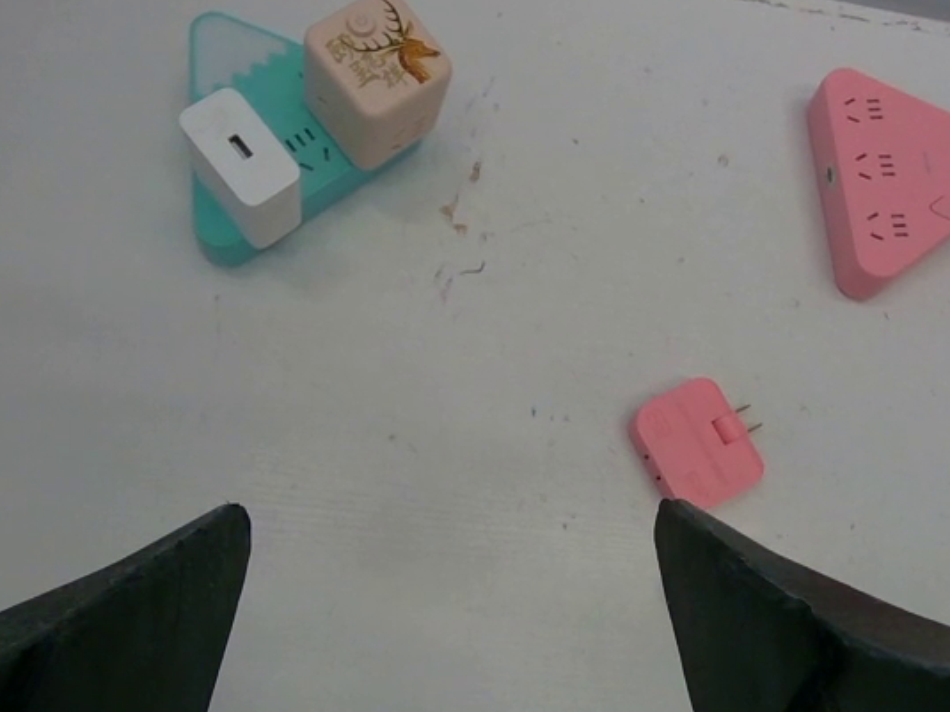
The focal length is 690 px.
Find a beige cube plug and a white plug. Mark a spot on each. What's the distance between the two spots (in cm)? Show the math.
Beige cube plug: pixel (379, 77), depth ≈ 32.8 cm
White plug: pixel (244, 166), depth ≈ 30.8 cm
Offset across the image ≈ 7.5 cm
Depth offset = 32.8 - 30.8 = 2.0 cm
Straight-line distance = sqrt(offset across the image^2 + depth offset^2) = sqrt(7.5^2 + 2.0^2) = 7.8 cm
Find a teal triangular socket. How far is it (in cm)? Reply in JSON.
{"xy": [226, 50], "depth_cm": 37.0}
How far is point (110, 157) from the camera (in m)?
0.395
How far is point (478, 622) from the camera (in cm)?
34.2
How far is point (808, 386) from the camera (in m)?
0.403
